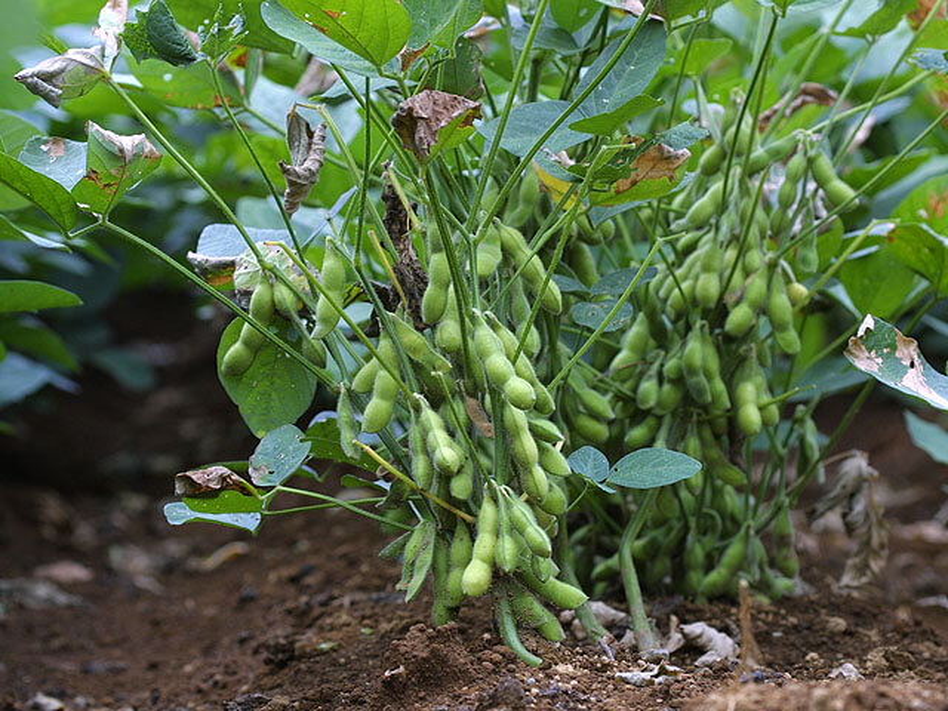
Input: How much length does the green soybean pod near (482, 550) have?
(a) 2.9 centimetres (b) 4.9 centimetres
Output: b
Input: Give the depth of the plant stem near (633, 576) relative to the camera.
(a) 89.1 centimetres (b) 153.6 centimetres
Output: a
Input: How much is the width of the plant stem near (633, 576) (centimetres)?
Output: 0.8 centimetres
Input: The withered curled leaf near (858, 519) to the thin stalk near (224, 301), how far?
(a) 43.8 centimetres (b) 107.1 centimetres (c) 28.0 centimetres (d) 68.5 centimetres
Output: a
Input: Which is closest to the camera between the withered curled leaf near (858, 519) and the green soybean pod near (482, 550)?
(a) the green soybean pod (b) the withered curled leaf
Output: a
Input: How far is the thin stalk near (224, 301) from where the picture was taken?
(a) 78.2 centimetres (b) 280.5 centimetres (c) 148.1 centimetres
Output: a
